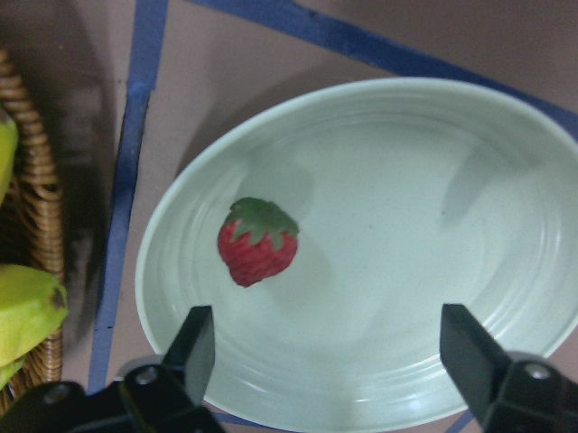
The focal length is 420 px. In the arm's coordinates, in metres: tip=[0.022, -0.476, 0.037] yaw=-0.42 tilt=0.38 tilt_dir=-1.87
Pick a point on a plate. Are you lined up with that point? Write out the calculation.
Plate: pixel (406, 225)
Spot straight below the gripper: (319, 258)
Error right in the image ~ 0.038 m
Error up in the image ~ 0.015 m
Image right, in the arm's axes = (cos(yaw), sin(yaw)) = (cos(-0.42), sin(-0.42)) = (0.913, -0.408)
Image up, in the arm's axes = (-sin(yaw), cos(yaw)) = (0.408, 0.913)
Move = error right * image right + error up * image up = 0.038 * (0.913, -0.408) + 0.015 * (0.408, 0.913) = (0.041, -0.002) m
New position = tip + move = (0.022, -0.476) + (0.041, -0.002) = (0.063, -0.478) m
Distance to move = sqrt(0.041**2 + (-0.002)**2) = 0.041 m
Lined up (within 0.02 m)? 0.041 >= 0.02, so no
